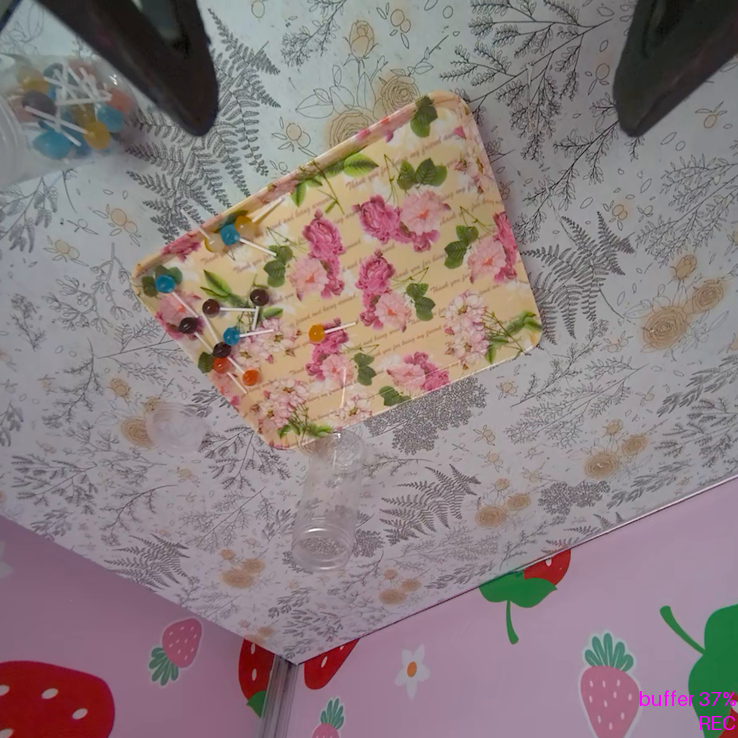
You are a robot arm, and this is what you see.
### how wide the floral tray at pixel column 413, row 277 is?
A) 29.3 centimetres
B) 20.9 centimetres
A)

